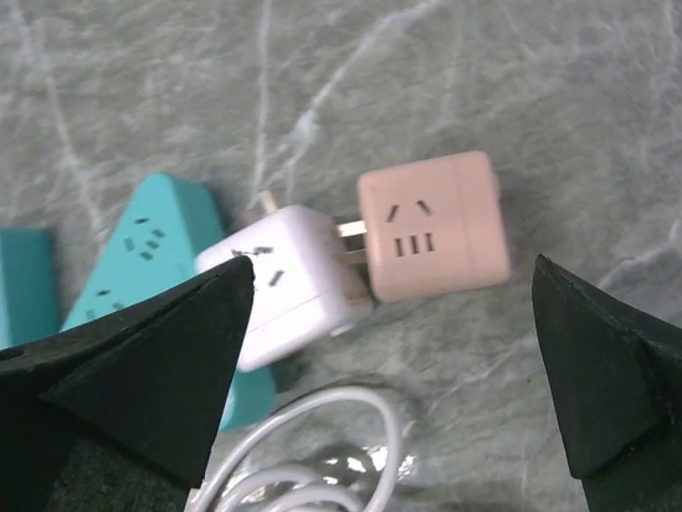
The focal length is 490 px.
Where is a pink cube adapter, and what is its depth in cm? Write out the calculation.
Pixel: (432, 226)
Edges: (366, 237), (501, 215)
Span in the image = √((501 − 366)² + (237 − 215)²) = 137 px
True span ≈ 5.6 cm
Distance = focal length × true span / span in the image = 490 × 5.6 / 137 = 20.0 cm
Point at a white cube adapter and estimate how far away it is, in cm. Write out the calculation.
Pixel: (288, 276)
Edges: (253, 223), (309, 342)
Span in the image = √((309 − 253)² + (342 − 223)²) = 132 px
True span ≈ 5.6 cm
Distance = focal length × true span / span in the image = 490 × 5.6 / 132 = 20.8 cm
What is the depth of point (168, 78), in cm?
29.5
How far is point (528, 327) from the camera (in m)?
0.24
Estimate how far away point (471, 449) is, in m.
0.24
